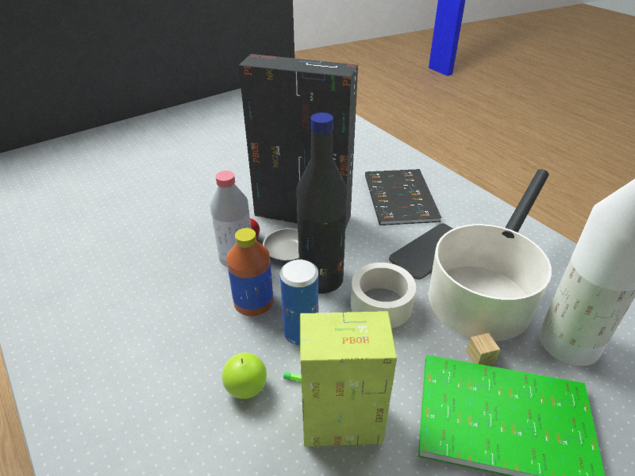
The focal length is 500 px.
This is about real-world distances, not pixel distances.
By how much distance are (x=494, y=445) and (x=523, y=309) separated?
0.200 metres

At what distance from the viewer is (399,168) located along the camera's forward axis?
1134mm

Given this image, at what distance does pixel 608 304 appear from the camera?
2.095ft

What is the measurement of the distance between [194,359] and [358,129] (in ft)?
2.517

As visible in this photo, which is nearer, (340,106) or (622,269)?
(622,269)

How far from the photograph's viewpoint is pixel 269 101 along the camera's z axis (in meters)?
0.828

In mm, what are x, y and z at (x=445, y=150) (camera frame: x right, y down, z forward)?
(672, -460, 2609)

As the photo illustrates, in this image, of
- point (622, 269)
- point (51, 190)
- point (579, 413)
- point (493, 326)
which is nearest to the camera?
point (622, 269)

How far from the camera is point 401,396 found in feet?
2.246

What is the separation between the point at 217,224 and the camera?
82.6 cm

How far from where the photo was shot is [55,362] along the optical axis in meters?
0.729

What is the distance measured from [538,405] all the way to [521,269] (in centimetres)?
24.3

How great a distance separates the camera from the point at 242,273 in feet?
2.416

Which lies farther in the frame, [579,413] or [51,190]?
[51,190]

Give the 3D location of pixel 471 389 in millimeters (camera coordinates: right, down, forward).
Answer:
(208, 205, 674)

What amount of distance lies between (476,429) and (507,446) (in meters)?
0.039

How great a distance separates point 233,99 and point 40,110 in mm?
491

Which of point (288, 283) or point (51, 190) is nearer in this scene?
point (288, 283)

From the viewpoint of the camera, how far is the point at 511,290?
832mm

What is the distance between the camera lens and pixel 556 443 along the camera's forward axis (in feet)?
2.016

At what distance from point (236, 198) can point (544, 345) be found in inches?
20.71

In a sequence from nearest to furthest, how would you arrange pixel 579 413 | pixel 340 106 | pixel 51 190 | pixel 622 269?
pixel 622 269, pixel 579 413, pixel 340 106, pixel 51 190

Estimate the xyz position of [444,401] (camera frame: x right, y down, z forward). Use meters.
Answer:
(0.169, 0.217, 0.660)
